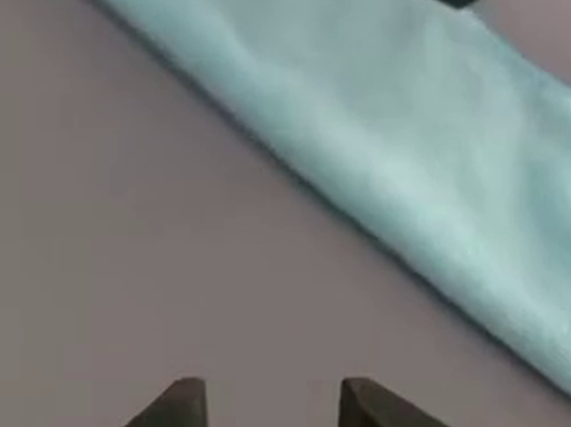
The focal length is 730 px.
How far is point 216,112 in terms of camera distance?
269mm

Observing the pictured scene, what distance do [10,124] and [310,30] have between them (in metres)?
0.129

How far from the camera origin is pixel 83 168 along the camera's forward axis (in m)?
0.233

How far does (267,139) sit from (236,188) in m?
0.024

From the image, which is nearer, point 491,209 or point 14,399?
point 14,399

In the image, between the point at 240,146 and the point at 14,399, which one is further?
the point at 240,146

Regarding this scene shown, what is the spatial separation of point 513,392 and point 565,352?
2.6 cm

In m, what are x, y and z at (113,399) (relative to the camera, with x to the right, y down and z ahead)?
(-0.051, 0.055, 0.206)

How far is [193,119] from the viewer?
263 millimetres

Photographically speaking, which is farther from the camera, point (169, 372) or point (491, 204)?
point (491, 204)

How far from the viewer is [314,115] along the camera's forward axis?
0.280 m

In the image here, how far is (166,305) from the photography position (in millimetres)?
229

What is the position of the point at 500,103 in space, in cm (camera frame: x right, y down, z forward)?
(9.1, -4.6, 33.1)

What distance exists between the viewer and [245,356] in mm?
234

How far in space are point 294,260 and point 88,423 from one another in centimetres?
9.5

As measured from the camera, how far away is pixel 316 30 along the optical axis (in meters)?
0.302

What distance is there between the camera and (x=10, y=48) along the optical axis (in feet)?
0.779

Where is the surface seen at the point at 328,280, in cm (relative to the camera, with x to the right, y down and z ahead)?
(1.5, 2.4, 26.2)

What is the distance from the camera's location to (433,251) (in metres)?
0.278

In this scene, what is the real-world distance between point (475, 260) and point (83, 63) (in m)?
0.162

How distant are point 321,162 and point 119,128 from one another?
0.075 metres
